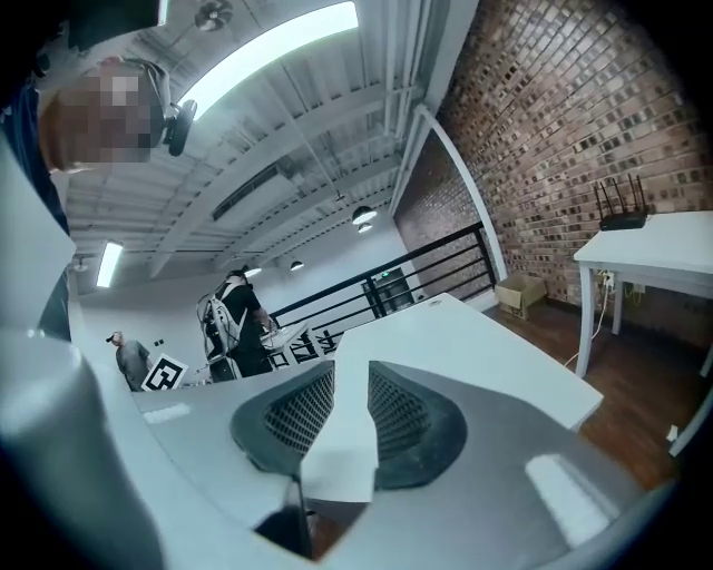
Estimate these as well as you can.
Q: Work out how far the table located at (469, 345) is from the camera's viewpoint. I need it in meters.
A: 0.387 meters
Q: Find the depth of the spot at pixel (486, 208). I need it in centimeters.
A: 148.3 centimeters
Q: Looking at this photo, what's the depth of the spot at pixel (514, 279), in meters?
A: 1.353 meters
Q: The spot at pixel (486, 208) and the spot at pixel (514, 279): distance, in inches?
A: 31.8 inches
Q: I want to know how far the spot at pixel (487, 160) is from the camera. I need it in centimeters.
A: 113.3 centimeters
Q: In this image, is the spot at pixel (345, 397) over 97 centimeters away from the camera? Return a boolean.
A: false
